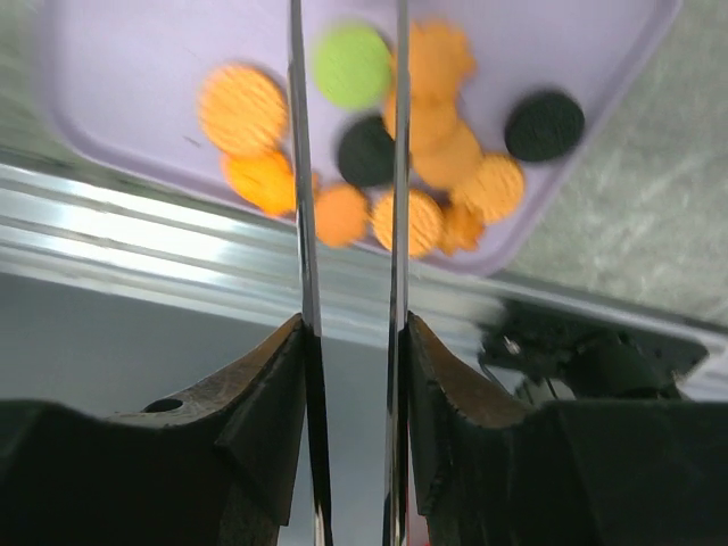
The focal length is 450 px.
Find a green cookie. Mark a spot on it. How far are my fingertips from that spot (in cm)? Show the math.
Where the fingertips would meet: at (356, 326), depth ~ 14.9 cm
Green cookie: at (353, 73), depth ~ 24.5 cm
Ahead = object depth - fingertip depth = 24.5 - 14.9 = 9.6 cm
Right of the fingertips ~ -0.5 cm
Down from the fingertips ~ -12.7 cm
Total distance = sqrt(ahead**2 + right**2 + down**2) = sqrt(9.6**2 + (-0.5)**2 + (-12.7)**2) = 15.9 cm
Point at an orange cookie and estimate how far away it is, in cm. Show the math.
Pixel: (243, 114)
Edges: (242, 65), (242, 155)
Span in pixels = 155 - 65 = 90 px
True span ~ 4.8 cm
Distance from the camera = focal length * true span / span in pixels = 450 * 4.8 / 90 = 24.0 cm
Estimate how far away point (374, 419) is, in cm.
43.5
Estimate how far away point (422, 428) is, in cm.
9.0
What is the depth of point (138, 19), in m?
0.234
